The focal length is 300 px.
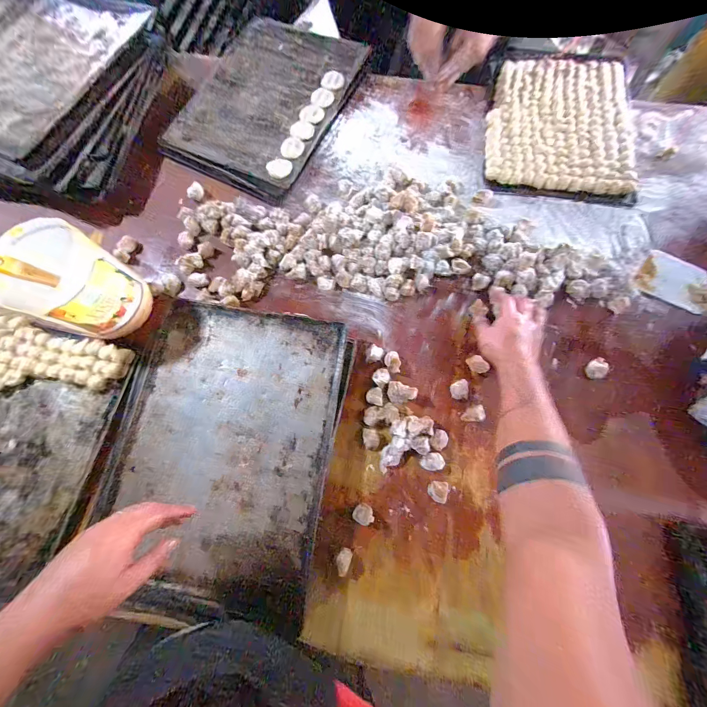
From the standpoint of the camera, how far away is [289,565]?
1.426 feet

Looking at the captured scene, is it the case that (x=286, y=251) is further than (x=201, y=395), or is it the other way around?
(x=286, y=251)

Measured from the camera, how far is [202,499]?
48.0cm

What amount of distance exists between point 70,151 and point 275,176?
1.343 ft

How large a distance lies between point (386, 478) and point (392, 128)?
30.17 inches

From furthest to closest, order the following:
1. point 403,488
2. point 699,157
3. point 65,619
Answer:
point 699,157 > point 403,488 > point 65,619

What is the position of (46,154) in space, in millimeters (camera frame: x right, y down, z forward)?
(-608, -393, 589)

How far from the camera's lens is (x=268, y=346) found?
1.754 ft

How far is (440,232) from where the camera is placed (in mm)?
596

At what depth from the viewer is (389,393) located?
54.0cm

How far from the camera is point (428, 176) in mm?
667

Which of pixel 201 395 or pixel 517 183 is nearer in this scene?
pixel 201 395

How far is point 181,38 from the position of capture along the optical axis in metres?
1.36

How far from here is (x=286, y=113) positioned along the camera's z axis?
0.69 m

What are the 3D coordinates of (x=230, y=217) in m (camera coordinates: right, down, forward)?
(-0.260, -0.286, 0.627)

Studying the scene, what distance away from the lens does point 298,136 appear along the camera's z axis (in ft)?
2.17

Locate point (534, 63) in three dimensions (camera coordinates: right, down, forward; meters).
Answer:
(0.427, -0.682, 0.700)

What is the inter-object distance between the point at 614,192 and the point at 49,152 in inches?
45.36

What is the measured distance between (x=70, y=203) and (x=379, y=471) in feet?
2.69

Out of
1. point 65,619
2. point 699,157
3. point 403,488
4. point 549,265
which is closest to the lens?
point 65,619

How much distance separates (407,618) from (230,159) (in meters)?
0.93

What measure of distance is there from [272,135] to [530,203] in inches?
23.39

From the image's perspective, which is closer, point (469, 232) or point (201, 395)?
point (201, 395)
